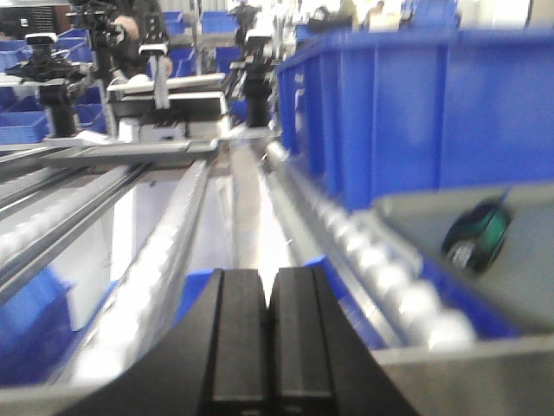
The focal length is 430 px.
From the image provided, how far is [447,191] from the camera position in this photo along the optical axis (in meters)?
0.41

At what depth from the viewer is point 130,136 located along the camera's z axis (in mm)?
1475

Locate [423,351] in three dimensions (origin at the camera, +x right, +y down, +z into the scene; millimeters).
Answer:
(59, 61, 162)

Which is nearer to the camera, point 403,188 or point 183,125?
point 403,188

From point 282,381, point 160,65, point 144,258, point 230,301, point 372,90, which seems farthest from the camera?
point 160,65

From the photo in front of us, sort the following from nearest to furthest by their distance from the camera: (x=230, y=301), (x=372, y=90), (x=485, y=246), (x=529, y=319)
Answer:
(x=230, y=301) < (x=529, y=319) < (x=485, y=246) < (x=372, y=90)

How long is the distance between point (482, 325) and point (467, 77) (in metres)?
0.25

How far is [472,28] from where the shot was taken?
14.68 inches

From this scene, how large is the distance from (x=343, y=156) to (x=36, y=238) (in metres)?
0.32

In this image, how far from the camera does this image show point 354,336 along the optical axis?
83 mm

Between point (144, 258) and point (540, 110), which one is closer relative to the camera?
point (144, 258)

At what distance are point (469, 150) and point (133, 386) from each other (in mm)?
410

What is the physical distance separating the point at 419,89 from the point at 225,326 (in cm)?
35.9

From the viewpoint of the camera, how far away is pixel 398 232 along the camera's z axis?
0.35 metres

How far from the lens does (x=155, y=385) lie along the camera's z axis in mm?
67

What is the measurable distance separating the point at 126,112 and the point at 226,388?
151.7cm

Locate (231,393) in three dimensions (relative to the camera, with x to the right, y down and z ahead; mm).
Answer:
(-6, 33, 70)

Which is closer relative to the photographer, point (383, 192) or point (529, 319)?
point (529, 319)

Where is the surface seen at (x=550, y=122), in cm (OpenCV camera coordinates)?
(27.0, -6.4, 41.0)

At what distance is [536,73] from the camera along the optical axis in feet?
1.30

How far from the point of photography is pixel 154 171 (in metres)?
0.88

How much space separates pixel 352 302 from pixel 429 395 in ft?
0.45

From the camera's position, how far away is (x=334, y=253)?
1.203 feet
